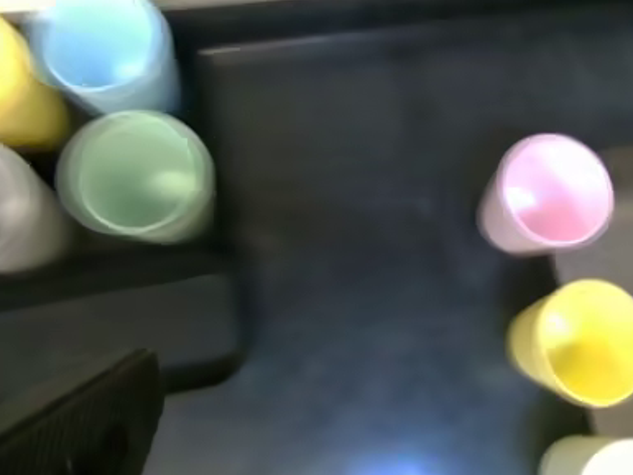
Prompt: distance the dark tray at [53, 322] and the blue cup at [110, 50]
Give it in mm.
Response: 189 millimetres

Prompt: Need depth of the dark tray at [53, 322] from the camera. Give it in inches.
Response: 15.5 inches

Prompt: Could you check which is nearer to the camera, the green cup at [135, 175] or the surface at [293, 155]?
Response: the green cup at [135, 175]

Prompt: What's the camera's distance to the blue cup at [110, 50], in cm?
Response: 36.6 centimetres

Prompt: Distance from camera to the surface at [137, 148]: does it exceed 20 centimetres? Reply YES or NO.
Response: YES

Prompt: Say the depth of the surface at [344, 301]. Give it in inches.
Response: 16.0 inches

